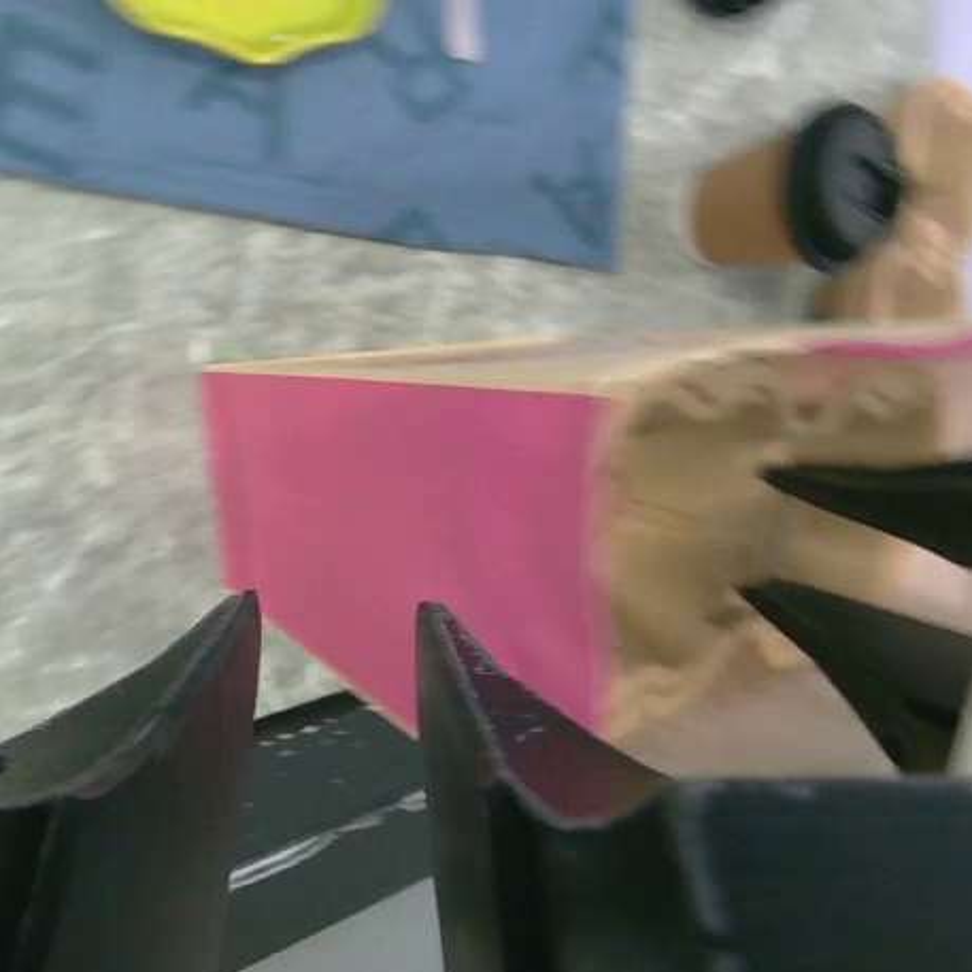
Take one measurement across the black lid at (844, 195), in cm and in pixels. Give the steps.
True span ≈ 8.1 cm
Endpoints: (844, 105), (844, 264)
Apparent span = 264 − 105 = 159 px
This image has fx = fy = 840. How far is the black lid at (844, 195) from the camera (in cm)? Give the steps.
Distance = focal length × true span ÷ apparent span = 840 × 8.1 ÷ 159 = 42.8 cm
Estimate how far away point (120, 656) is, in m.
0.389
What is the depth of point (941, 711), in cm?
18.4
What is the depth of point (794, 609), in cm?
23.3
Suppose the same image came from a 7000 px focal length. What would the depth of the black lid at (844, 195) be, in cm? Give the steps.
Distance = focal length × true span ÷ apparent span = 7000 × 8.1 ÷ 159 = 356.6 cm
